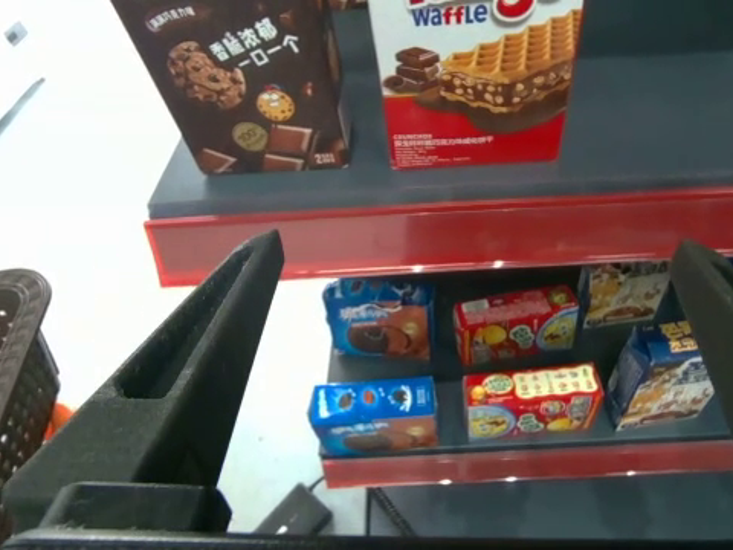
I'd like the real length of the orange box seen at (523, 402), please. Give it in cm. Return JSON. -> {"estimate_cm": 15}
